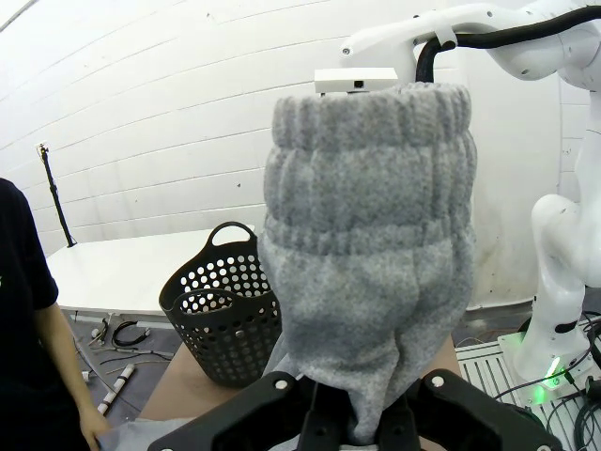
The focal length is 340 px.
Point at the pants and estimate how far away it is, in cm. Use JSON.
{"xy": [371, 243], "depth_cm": 7.6}
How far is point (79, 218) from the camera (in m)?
1.989
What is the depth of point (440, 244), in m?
0.077
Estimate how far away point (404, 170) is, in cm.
7.1
